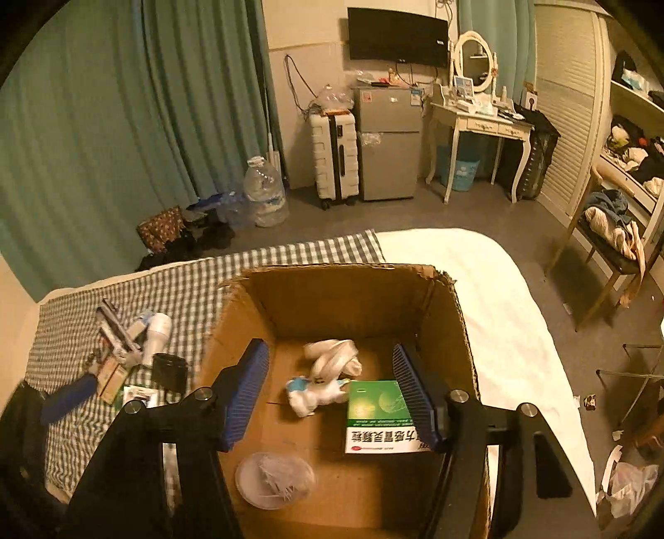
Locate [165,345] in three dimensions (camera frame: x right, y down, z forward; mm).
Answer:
(-292, 119, 373)

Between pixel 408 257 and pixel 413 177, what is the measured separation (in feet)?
4.549

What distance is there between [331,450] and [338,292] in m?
0.193

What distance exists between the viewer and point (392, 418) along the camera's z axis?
211 mm

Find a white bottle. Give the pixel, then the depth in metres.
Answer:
(156,331), 0.356 metres

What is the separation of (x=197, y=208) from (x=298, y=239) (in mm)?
1008

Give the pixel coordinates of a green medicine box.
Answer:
(373,414)

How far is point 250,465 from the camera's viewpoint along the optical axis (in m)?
0.221

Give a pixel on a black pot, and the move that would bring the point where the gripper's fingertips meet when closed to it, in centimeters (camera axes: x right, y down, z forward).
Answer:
(169, 370), offset (-24.5, 10.4, 18.2)

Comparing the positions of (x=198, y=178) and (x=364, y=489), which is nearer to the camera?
(x=364, y=489)

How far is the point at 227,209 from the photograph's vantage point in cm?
153.3

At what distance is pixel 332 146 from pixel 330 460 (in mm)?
1519

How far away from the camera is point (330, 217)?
1630mm

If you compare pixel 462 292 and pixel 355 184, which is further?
pixel 355 184

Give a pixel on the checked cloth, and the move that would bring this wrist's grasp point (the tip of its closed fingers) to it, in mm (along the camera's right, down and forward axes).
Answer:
[187,285], offset (-290, -20, 327)

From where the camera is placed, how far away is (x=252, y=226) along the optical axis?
1.621 meters

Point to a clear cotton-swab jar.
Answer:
[273, 478]

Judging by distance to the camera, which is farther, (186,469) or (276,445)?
(276,445)

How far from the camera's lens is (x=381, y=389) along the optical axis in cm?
23.2

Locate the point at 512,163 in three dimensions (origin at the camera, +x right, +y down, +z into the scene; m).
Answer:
(1.480, -0.928, 1.546)

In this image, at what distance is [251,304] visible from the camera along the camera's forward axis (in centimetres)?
28.2

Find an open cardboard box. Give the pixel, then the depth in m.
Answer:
[340,298], 0.288 m

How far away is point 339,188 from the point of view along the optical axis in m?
1.604
